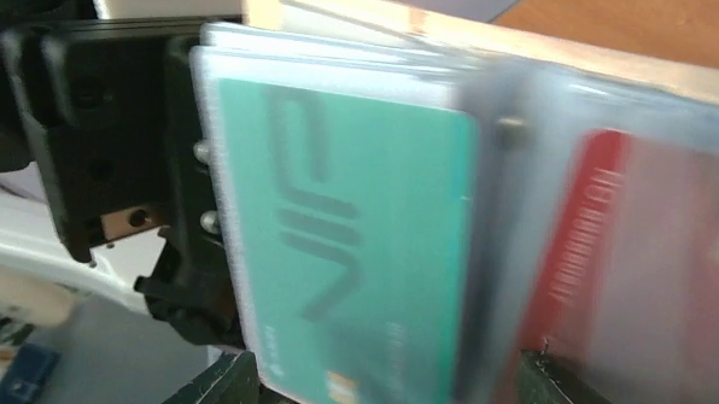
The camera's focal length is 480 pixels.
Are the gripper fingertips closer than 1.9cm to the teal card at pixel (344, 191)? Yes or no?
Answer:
no
